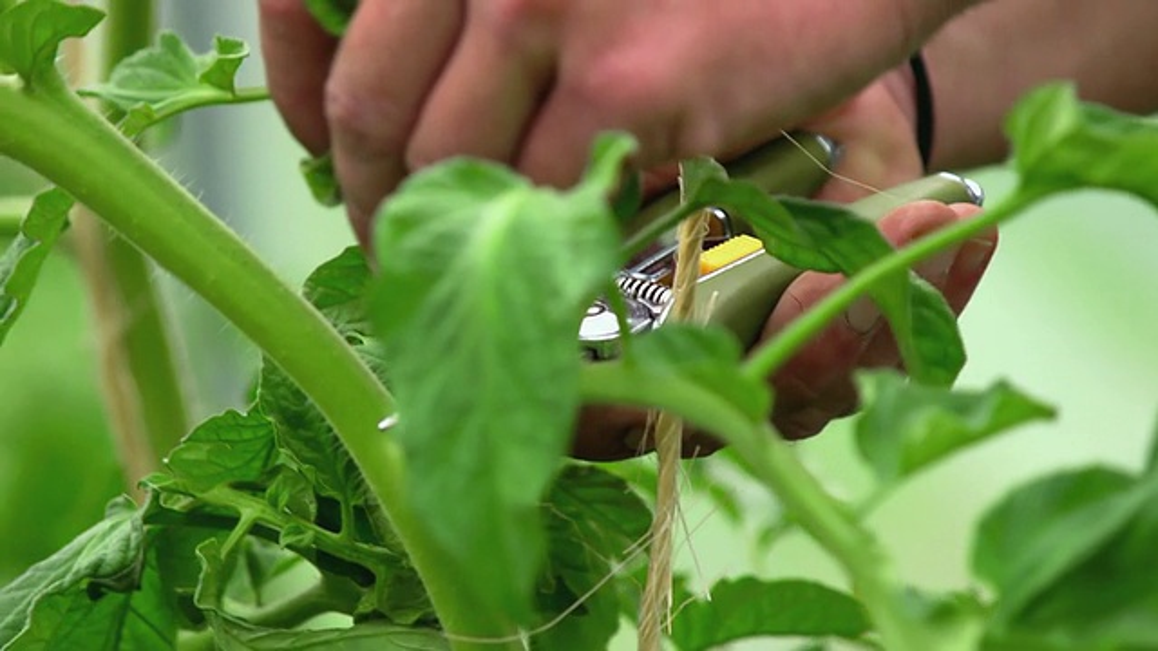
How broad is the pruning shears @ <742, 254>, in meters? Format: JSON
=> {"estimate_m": 0.05}
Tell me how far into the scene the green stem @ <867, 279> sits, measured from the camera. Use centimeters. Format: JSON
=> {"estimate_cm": 61}
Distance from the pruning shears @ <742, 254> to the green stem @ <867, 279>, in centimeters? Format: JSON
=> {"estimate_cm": 24}
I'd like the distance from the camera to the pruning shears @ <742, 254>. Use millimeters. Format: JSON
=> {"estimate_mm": 842}
